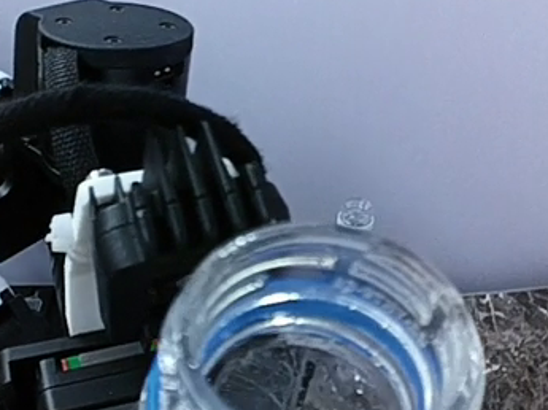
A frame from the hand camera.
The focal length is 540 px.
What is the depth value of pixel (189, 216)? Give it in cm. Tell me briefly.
The distance between the lens and pixel (189, 216) is 9 centimetres.
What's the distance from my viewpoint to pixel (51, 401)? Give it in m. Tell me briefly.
In this image, the depth of pixel (51, 401) is roughly 0.13 metres.
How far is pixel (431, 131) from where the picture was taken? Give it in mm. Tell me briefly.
The distance from the camera to pixel (431, 131) is 610 millimetres.
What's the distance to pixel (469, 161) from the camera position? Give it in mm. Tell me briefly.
Along the camera's viewing axis, pixel (469, 161) is 636 millimetres out.
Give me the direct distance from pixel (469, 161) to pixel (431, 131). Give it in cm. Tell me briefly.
The distance of pixel (469, 161) from pixel (431, 131) is about 7 centimetres.
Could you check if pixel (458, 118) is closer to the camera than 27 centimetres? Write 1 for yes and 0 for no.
0
